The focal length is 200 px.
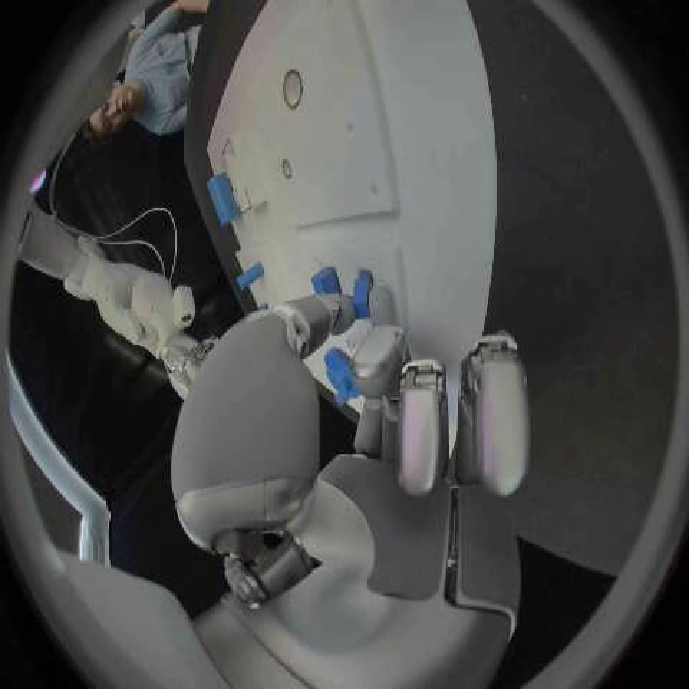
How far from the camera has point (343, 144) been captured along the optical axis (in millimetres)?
87

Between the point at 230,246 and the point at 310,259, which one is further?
the point at 230,246

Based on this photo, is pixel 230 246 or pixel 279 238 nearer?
pixel 279 238

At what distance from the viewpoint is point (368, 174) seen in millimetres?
90

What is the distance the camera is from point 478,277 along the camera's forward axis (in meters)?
0.085

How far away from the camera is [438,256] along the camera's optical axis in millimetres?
95

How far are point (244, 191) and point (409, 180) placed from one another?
170mm

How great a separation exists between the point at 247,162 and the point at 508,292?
0.229m

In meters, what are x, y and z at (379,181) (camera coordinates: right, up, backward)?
(0.016, 0.068, -0.088)

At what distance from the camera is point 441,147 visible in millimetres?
65

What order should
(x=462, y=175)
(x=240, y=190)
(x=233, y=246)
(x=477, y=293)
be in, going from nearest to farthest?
(x=462, y=175)
(x=477, y=293)
(x=240, y=190)
(x=233, y=246)

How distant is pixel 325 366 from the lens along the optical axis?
0.302 metres

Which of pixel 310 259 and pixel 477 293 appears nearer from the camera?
pixel 477 293

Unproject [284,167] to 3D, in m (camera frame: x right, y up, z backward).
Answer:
(-0.050, 0.112, -0.125)

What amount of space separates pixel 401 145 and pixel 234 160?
0.179 meters

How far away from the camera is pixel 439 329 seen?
0.118 m

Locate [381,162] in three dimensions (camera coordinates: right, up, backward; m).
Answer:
(0.017, 0.074, -0.082)

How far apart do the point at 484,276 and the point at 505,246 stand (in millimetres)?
17

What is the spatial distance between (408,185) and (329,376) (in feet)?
0.630

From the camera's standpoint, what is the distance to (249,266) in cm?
28.8

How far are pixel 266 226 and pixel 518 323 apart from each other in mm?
247

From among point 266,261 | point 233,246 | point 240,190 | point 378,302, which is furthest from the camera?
point 233,246

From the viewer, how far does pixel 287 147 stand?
0.112 metres
